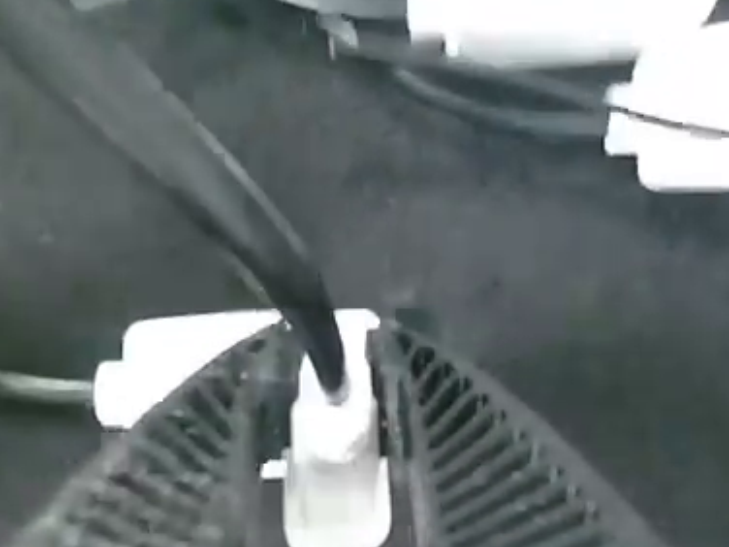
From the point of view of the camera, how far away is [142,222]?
0.626 feet

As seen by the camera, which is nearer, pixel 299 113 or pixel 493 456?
pixel 493 456

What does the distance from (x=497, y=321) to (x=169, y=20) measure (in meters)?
0.095

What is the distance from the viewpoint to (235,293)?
0.189 m

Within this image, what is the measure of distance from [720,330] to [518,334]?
0.135ft

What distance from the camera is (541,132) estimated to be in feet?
0.594

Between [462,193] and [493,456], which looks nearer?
[493,456]

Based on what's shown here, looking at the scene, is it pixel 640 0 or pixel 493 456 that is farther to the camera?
pixel 640 0

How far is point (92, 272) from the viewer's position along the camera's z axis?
0.627 feet

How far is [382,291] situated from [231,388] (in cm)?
6.9

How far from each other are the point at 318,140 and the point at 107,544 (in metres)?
0.111

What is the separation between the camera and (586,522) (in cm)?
9.2

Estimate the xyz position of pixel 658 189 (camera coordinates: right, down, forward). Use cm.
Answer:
(6.1, -1.7, 17.7)

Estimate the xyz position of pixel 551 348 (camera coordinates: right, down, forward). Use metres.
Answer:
(0.038, 0.015, 0.178)

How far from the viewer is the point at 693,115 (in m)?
0.175

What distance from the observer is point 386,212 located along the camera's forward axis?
18.3 centimetres

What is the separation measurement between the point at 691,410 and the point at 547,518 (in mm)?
94

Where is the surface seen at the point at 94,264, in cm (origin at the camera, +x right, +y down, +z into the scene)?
(-5.7, -0.2, 19.1)

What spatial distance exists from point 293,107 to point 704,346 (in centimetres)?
9.9

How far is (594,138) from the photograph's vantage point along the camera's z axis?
0.590 feet

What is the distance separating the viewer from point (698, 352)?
0.174m
